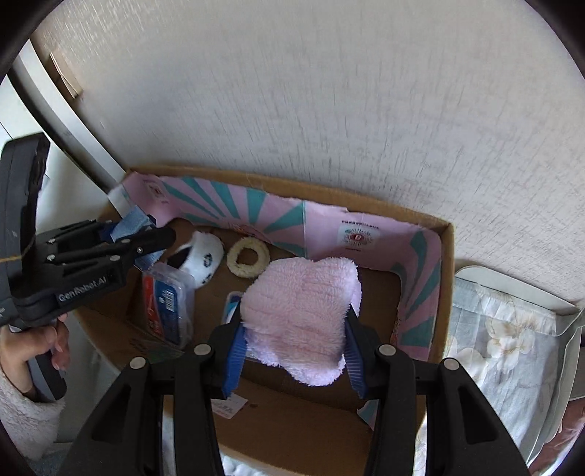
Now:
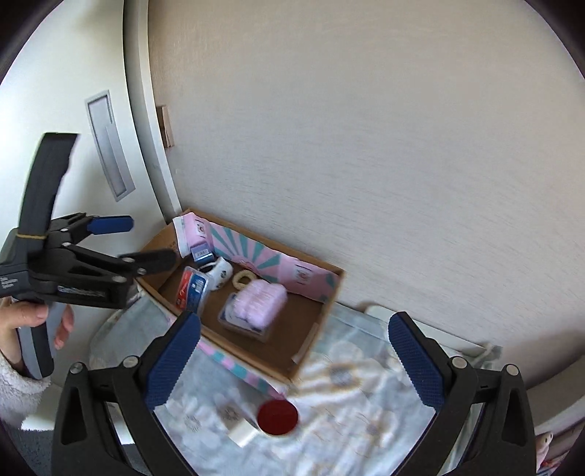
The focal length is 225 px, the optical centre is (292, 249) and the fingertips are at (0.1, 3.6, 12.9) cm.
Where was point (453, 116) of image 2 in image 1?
out of view
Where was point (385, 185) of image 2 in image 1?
out of view
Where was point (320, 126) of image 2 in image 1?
out of view
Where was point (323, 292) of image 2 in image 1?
[401, 260]
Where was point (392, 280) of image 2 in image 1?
[515, 228]
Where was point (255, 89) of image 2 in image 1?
out of view
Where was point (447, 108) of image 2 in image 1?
out of view
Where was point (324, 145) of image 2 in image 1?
out of view
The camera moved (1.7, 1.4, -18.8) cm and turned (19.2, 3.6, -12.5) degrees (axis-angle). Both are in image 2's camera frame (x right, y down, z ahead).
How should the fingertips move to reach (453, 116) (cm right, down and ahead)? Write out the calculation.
Same point in image 1: out of view, so can't triangulate
Estimated depth: about 13.6 cm
Right of the camera: about 14.5 cm
Down from the camera: about -12.0 cm
Offset = (right, down, depth) - fingertips = (14.5, -12.0, 13.6) - (0.1, 3.6, 12.9) = (14.4, -15.6, 0.7) cm
Between the fingers? no
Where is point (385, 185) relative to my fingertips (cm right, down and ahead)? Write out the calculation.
Same point in image 1: out of view, so can't triangulate
Estimated depth: about 22.1 cm
Right of the camera: about 10.1 cm
Down from the camera: about -6.9 cm
Offset = (right, down, depth) - fingertips = (10.1, -6.9, 22.1) - (0.1, 3.6, 12.9) = (10.0, -10.5, 9.2) cm
Between the fingers? no
